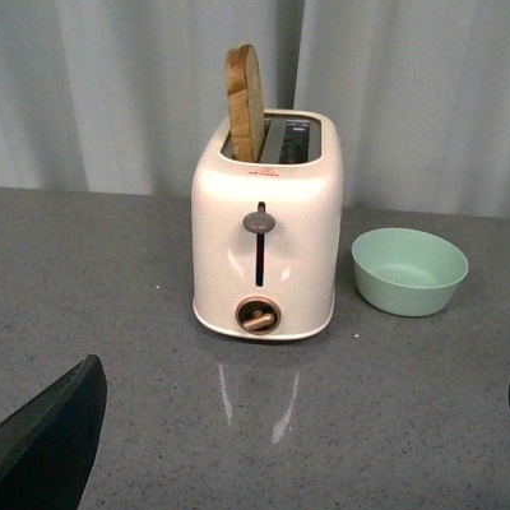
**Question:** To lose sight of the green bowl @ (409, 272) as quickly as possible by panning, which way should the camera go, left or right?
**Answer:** Left

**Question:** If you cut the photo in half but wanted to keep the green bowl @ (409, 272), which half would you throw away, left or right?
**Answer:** Left

